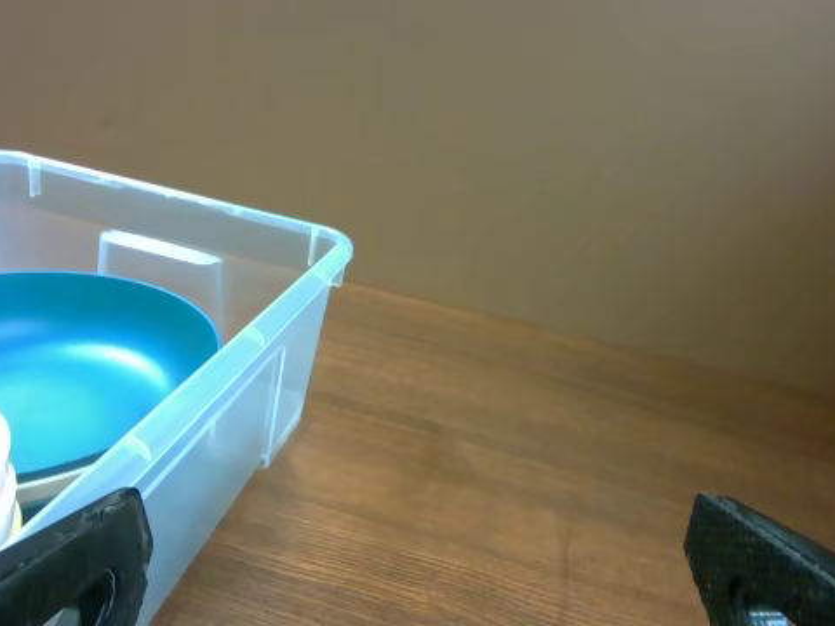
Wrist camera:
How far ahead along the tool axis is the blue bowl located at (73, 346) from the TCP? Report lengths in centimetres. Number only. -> 25.5
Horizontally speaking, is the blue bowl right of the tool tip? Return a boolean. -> false
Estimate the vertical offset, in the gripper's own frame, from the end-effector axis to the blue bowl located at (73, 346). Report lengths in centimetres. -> down: 10.5
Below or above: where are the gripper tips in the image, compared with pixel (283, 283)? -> below
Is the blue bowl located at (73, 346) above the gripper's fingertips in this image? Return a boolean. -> true
